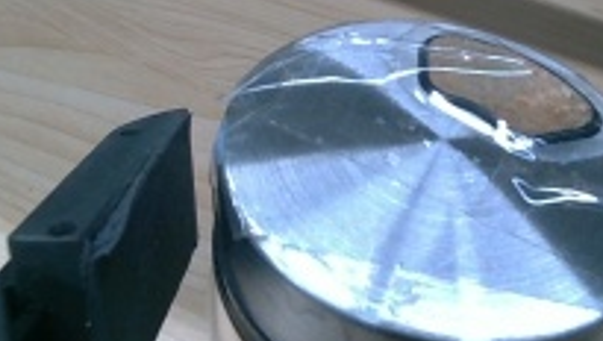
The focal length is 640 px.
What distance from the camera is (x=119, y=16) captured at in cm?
33.8

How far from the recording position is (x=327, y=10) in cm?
35.4

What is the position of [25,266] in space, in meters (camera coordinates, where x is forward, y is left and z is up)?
(0.069, 0.028, -0.010)

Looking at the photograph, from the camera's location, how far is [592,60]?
0.337 meters

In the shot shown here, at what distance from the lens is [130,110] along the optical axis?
290mm

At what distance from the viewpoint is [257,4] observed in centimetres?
35.3

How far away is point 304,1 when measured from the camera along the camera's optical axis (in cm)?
35.9

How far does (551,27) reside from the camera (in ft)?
1.167

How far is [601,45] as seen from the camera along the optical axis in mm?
347

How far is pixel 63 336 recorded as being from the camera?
0.071 m
